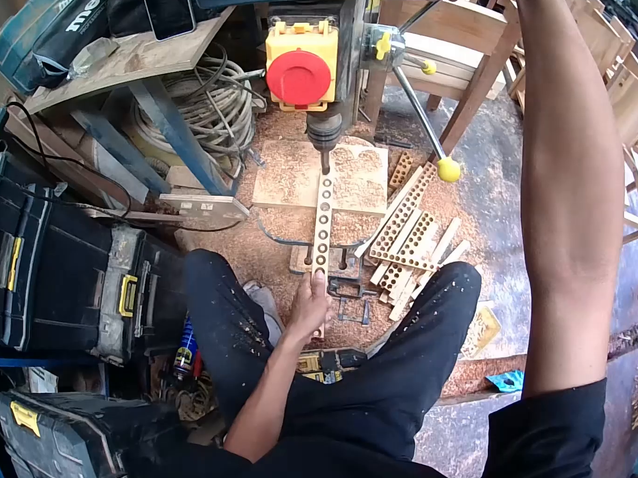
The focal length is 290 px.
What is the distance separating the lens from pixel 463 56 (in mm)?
683

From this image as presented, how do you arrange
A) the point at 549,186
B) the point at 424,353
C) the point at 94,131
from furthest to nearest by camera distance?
the point at 94,131, the point at 424,353, the point at 549,186

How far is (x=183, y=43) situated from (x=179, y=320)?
0.743 m

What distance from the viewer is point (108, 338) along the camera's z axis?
0.507 metres

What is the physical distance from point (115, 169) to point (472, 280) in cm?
114.9

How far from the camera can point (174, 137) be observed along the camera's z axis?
59.0 cm

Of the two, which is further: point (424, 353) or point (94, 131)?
point (94, 131)

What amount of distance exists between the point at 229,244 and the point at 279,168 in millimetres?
533

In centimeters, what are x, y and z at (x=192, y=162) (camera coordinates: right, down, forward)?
(-34.4, -20.5, 70.5)

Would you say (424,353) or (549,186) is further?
(424,353)

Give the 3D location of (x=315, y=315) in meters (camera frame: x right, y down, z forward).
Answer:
(-0.007, 0.114, 0.422)

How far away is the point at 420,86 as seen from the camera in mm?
720

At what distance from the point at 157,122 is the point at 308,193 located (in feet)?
1.261

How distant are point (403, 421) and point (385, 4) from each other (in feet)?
2.745

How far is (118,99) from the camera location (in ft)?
2.349

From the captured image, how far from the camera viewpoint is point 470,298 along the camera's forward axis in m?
0.500

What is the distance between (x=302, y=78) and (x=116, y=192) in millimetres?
1022

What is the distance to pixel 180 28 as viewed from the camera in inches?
13.57

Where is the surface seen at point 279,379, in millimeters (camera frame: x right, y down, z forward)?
(-61, 205, 383)

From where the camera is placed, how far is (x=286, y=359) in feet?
1.286

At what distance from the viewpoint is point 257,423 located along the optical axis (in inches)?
13.71

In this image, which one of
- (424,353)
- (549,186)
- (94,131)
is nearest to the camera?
(549,186)

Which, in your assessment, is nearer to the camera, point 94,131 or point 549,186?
point 549,186
